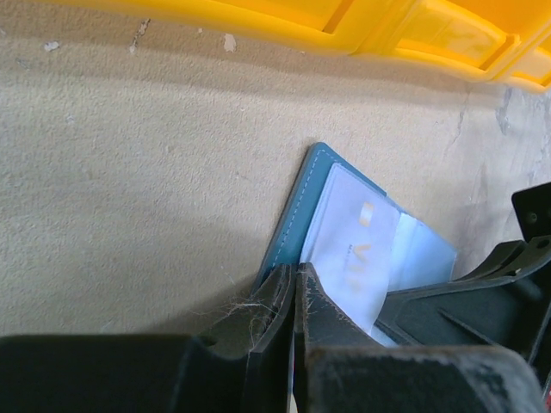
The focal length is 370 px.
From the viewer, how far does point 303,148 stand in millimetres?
156

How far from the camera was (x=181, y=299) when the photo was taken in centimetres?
12.8

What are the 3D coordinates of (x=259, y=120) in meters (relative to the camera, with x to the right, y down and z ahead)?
(-0.006, -0.032, 0.141)

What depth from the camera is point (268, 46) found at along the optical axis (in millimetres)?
140

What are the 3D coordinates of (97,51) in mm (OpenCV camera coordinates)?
(-48, -42, 105)

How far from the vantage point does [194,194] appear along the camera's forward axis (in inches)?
5.01

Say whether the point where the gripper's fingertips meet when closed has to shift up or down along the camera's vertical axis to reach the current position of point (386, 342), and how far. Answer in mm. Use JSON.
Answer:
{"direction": "down", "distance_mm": 43}

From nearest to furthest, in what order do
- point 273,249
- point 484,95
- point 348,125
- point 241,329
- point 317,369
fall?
1. point 317,369
2. point 241,329
3. point 273,249
4. point 348,125
5. point 484,95

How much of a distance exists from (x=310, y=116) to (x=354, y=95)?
3.1cm

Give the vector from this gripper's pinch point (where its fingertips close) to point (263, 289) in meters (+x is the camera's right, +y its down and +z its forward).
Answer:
(-0.011, -0.002, -0.038)

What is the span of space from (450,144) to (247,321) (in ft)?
0.696

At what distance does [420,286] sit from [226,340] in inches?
6.58

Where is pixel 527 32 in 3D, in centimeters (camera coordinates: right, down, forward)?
(12.6, -8.8, 17.2)

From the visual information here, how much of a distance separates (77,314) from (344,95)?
0.134m

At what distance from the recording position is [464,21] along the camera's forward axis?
0.144m

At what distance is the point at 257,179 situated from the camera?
14.3 cm

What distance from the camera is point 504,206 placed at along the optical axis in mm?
322

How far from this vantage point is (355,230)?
17.1cm

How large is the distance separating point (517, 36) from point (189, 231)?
18.3cm

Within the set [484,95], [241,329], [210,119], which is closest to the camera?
[241,329]

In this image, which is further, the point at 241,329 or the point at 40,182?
the point at 40,182

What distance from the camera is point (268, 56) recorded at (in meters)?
0.140

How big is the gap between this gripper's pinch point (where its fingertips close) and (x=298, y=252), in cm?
1.0

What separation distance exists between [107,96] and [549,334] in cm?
21.5

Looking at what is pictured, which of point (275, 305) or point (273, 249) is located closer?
point (275, 305)

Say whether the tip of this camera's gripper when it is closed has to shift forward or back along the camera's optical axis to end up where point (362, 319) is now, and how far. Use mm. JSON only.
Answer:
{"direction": "forward", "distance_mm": 29}

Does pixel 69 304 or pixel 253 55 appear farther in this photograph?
pixel 253 55
